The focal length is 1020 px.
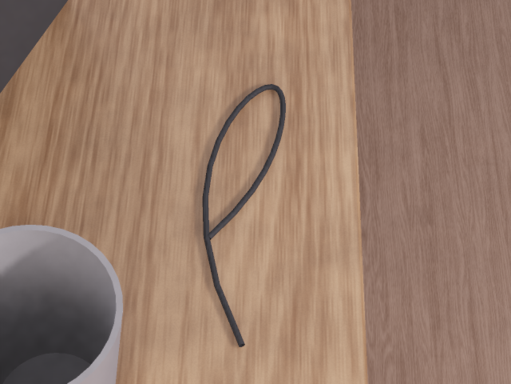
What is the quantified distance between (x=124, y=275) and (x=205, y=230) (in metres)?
0.054

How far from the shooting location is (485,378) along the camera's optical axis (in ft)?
4.453

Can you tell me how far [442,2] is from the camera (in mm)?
1764

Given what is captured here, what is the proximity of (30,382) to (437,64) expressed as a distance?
1255 millimetres

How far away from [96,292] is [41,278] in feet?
0.105

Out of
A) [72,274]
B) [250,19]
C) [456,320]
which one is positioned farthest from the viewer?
[456,320]

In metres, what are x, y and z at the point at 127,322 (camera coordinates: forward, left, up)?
(0.565, 0.071, -0.072)

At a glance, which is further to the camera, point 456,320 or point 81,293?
point 456,320

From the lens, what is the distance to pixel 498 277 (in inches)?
57.00

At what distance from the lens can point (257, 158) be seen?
24.88 inches

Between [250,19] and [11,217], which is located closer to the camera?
[11,217]

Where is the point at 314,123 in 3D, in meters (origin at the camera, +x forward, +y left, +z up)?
(0.649, -0.038, 0.043)

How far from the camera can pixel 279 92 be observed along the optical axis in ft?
2.163

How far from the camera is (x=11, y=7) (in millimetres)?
635

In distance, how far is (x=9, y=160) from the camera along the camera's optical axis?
0.627 m

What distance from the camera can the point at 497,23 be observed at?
5.702 ft

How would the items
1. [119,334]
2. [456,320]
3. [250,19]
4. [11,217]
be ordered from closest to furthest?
1. [119,334]
2. [11,217]
3. [250,19]
4. [456,320]

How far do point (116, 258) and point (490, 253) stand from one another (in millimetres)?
978

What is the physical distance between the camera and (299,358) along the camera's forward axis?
55.4cm

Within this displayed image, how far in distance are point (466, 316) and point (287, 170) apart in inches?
33.44

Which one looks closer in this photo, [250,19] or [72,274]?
[72,274]

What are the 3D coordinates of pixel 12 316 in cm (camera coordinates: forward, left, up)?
(51.6, 12.3, -6.3)
